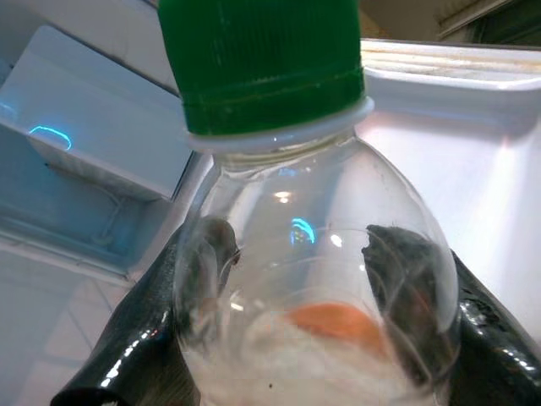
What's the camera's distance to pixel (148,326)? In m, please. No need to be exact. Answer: 0.06 metres, roughly.
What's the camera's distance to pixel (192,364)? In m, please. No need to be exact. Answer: 0.07 metres, roughly.
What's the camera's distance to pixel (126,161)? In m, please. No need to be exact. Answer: 0.33 metres, roughly.
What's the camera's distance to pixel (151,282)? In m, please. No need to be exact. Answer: 0.07 metres, roughly.
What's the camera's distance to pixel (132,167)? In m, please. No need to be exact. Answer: 0.33 metres, roughly.
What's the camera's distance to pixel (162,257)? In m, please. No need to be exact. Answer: 0.07 metres, roughly.
